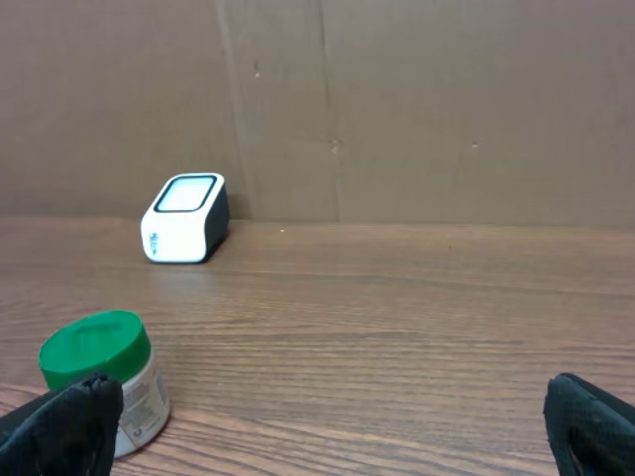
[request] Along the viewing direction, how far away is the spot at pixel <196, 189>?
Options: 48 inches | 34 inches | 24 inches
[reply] 24 inches
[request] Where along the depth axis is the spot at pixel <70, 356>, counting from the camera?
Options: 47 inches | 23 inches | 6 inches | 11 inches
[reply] 11 inches
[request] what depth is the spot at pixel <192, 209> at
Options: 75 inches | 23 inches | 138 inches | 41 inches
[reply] 23 inches
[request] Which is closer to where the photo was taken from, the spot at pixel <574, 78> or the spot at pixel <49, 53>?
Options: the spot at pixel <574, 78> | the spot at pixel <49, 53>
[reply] the spot at pixel <574, 78>
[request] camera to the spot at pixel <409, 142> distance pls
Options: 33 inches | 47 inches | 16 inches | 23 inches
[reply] 23 inches
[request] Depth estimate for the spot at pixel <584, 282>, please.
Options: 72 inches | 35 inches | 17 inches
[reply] 17 inches
